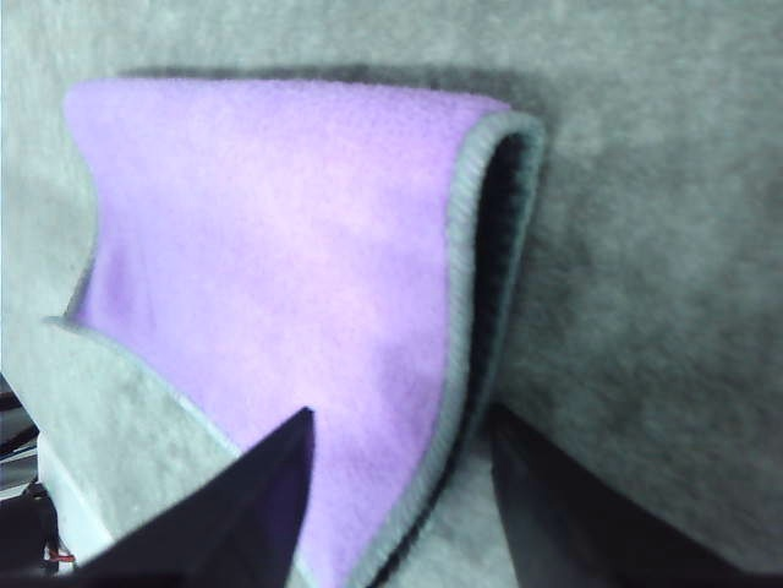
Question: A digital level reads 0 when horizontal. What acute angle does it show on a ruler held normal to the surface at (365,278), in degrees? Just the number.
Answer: 78

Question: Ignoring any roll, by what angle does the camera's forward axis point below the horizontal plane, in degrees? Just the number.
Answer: 44

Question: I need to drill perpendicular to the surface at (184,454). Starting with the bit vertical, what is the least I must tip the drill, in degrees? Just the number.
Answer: 0

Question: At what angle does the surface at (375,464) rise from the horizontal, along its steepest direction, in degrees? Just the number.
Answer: 22

